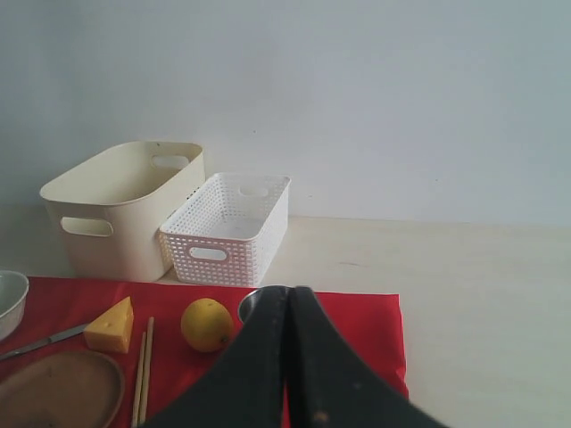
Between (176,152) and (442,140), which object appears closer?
(442,140)

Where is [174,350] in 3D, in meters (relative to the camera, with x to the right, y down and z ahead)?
(-0.128, 0.181, 0.519)

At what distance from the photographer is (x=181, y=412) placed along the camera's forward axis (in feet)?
0.209

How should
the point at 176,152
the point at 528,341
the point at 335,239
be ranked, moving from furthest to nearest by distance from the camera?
1. the point at 176,152
2. the point at 335,239
3. the point at 528,341

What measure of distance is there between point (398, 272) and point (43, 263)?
0.559 meters

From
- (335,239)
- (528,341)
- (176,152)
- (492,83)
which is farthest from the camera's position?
(176,152)

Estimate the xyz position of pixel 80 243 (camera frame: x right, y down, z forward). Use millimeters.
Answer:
(-281, 66, 614)

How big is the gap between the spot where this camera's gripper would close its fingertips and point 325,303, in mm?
460

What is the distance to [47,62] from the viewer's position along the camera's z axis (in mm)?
764

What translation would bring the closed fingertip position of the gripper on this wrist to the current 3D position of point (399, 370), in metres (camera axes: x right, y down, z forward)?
(0.120, 0.149, 0.345)

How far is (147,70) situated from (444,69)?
470 mm

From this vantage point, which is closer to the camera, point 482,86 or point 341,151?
point 482,86

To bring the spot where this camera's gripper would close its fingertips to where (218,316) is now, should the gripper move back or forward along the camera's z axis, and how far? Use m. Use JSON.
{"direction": "forward", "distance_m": 0.382}

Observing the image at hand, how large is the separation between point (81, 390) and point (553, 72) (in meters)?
0.717

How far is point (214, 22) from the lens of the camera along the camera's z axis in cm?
67.5

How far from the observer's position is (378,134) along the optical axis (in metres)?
0.708

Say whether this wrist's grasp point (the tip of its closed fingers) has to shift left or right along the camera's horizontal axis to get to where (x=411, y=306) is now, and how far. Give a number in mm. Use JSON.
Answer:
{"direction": "right", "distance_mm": 165}

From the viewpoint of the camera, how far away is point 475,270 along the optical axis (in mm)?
636

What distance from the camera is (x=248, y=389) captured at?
2.79 inches

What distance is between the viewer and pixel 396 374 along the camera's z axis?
1.508ft

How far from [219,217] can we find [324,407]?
742 mm

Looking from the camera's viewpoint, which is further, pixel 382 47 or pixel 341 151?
pixel 341 151

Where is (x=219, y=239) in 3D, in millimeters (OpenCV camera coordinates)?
(-84, 57, 584)

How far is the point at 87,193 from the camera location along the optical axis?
721 mm

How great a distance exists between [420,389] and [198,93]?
543 mm

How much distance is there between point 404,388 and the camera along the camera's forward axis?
44.7cm

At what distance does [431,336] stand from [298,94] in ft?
1.322
